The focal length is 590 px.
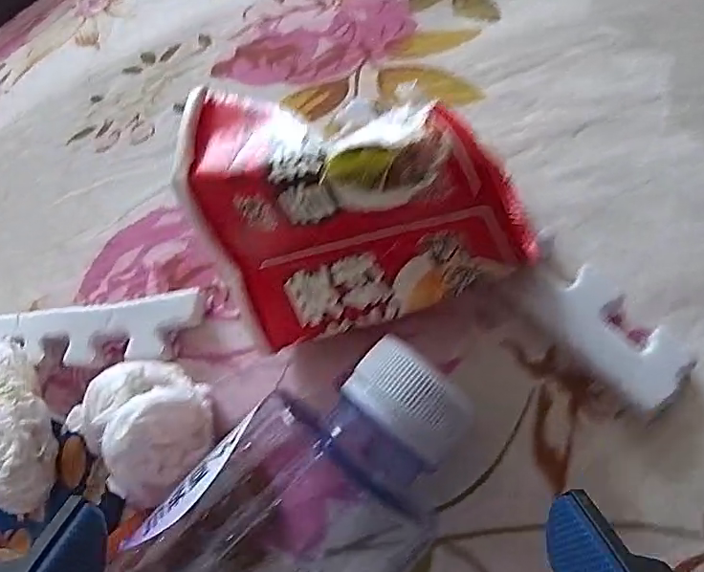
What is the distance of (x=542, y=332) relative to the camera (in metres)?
0.171

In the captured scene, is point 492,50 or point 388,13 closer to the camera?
point 492,50

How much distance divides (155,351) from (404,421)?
105mm

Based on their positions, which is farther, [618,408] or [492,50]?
[492,50]

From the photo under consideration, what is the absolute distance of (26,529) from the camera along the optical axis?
183mm

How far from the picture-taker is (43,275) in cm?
25.4

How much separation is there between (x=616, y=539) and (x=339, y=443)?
7.1 centimetres

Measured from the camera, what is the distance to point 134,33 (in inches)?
11.82

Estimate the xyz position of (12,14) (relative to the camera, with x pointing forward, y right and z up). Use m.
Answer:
(0.424, -0.296, 0.252)

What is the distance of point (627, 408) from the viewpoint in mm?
154

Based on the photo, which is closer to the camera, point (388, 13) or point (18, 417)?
point (18, 417)

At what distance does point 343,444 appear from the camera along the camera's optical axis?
13.8 cm

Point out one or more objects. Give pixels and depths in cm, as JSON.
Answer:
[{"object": "torn red carton", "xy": [356, 217], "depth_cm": 15.0}, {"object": "cloth", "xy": [672, 115], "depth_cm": 18.4}]

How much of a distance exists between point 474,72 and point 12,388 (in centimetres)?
20.8

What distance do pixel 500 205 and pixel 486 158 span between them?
0.012 m

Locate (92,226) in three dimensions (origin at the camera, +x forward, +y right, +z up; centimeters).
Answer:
(25.4, -11.9, 3.0)

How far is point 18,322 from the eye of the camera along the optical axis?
227 millimetres

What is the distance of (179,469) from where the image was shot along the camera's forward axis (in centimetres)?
15.5
